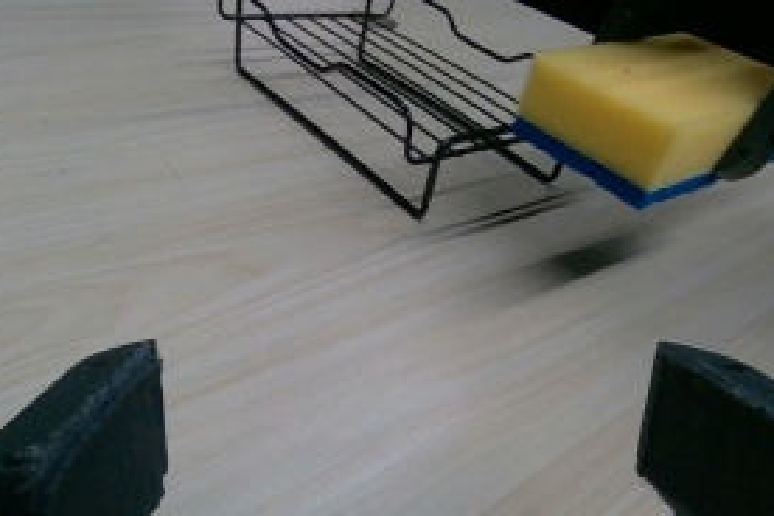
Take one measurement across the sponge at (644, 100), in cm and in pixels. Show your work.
Physical size ≈ 7.2 cm
Opposite edges: (564, 51), (724, 150)
Size in the image = √((724 - 564)² + (150 - 51)²) = 188 px
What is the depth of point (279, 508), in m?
0.18
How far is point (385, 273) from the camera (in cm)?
27.6
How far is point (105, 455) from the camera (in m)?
0.08
